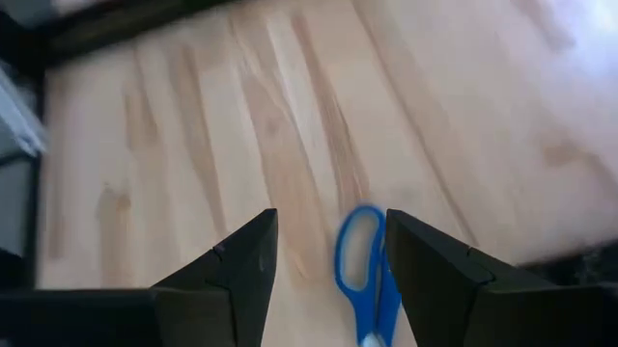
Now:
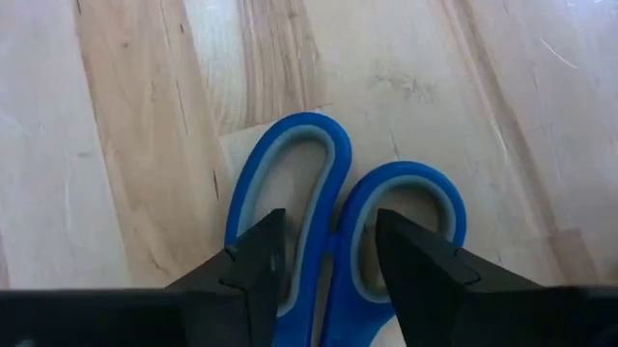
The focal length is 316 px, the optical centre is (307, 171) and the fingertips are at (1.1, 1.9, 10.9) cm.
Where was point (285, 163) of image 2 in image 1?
[358, 230]
